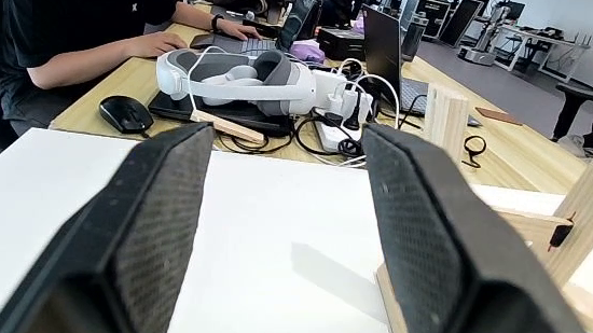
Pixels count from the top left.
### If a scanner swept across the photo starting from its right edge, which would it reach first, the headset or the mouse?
the headset

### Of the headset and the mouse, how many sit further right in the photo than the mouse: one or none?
one

